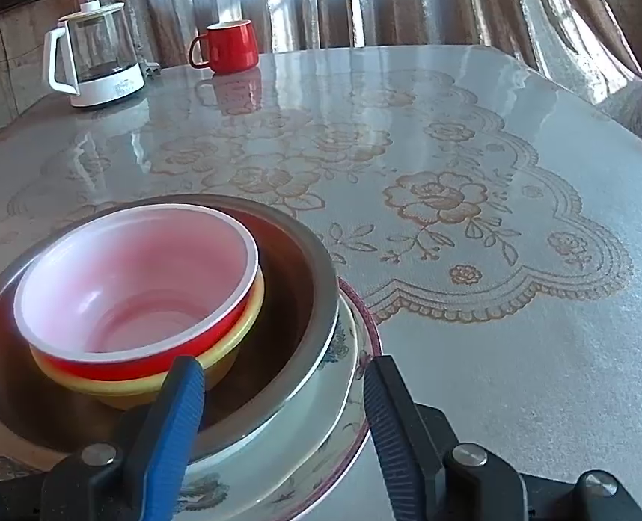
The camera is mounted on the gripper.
<question>If I'm looking through this camera, how far away is the spot at (132,125)?</question>
<answer>57.9cm</answer>
<question>Tell me how far into the scene the spot at (1,398) sits, measured from the camera.</question>
<answer>14.8cm</answer>
<question>Which sits closer to the camera, the spot at (265,7) or the spot at (520,72), in this frame?</question>
<answer>the spot at (520,72)</answer>
<question>So how far away from us is the spot at (349,473) in this picture?</question>
<answer>19.4cm</answer>
<question>How far away does the spot at (331,180) sit from the point where this was shot?</question>
<answer>41.1cm</answer>
<question>What's the distance from my viewpoint to the spot at (583,408)?</question>
<answer>20.7cm</answer>
<question>So how far is the spot at (132,125) from the spot at (265,7)?</question>
<answer>136.8cm</answer>
<question>How long would a straight line from the spot at (331,180) to the spot at (349,473) be?</question>
<answer>27.5cm</answer>
